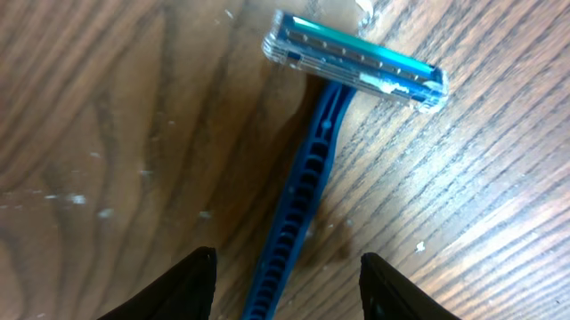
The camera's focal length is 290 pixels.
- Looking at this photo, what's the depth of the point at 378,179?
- Its depth is about 9.5 cm.
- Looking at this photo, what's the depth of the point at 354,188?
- Its depth is about 9.6 cm.
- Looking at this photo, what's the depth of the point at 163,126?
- Its depth is about 8.7 cm.
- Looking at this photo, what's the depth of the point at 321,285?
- Its depth is about 11.0 cm.
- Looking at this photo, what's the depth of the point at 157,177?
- Its depth is about 9.3 cm.
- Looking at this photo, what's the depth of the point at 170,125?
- Its depth is about 8.7 cm.
